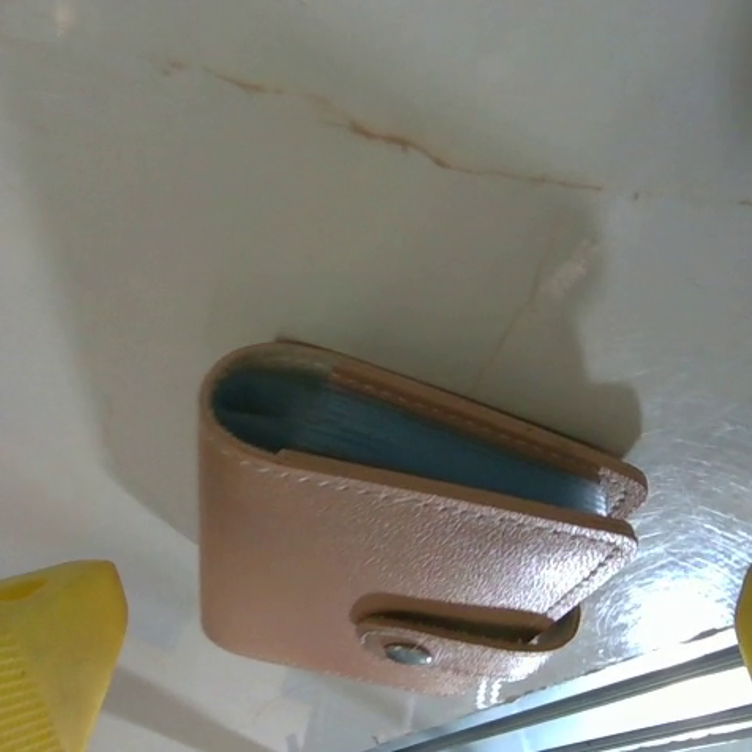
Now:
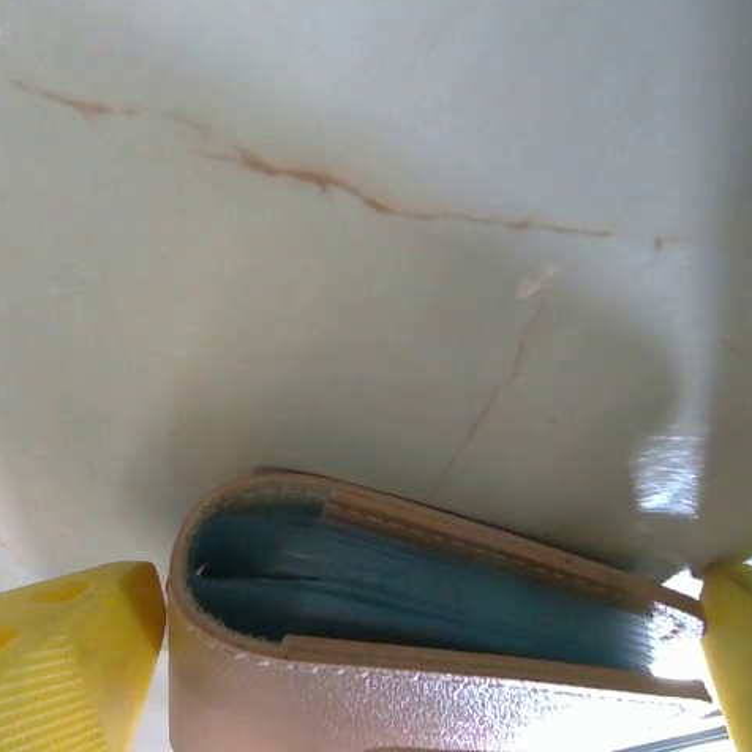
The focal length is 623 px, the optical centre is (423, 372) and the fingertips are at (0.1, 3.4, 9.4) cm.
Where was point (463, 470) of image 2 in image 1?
[490, 381]
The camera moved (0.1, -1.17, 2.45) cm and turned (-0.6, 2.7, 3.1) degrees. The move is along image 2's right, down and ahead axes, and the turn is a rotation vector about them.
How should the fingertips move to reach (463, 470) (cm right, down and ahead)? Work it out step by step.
In image 1: (490, 381)
Lens distortion: small
With the camera's turn undone = (490, 381) rotated by (0.6, -2.7, -3.1) degrees = (461, 372)
Shift in y = 372 - 470 = -98 px
Pixels from centre = 372 - 372 = 0 px
Depth = (focal length · move down - pixels from centre · move ahead) / shift = (623 · (-1.17) - 0 · 2.45) / (-98) = (-728.91 - 0) / (-98) = -728.91 / (-98) = 7.4 cm
Right of the camera = (x - centre x) · depth / focal length = (463 - 423) · 7.4 / 623 = 0.5 cm
Down from the camera = (y - centre y) · depth / focal length = (470 - 372) · 7.4 / 623 = 1.2 cm
Offset = (right, down, depth) - fingertips = (0.5, 1.2, 7.4) - (0.1, 3.4, 9.4) = (0.4, -2.2, -2.0) cm
Between the fingers? no
